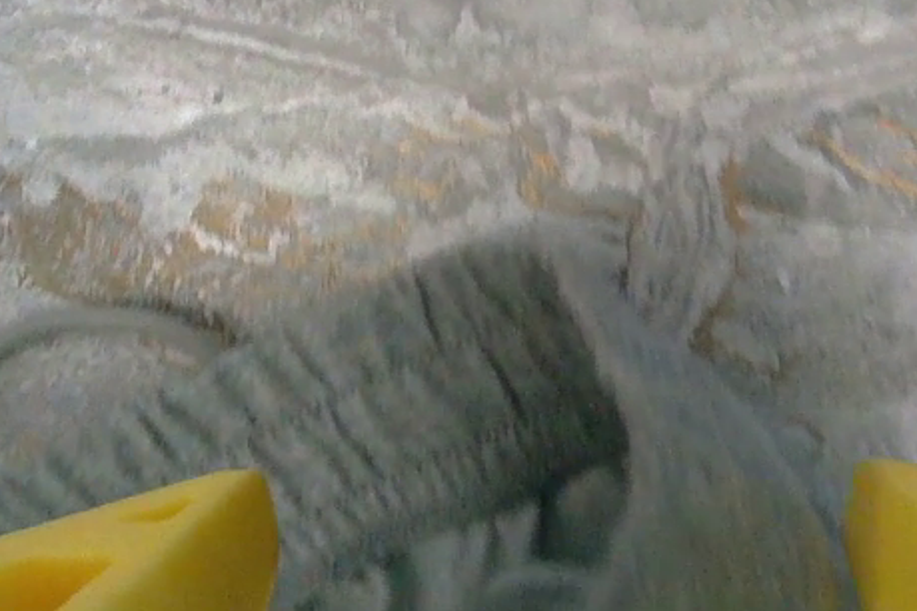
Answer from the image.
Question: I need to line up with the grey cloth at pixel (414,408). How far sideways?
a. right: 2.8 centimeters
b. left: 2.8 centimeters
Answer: b.

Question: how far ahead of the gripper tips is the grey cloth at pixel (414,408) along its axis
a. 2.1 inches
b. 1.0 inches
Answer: a.

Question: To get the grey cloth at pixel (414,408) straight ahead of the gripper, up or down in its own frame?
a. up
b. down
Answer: b.

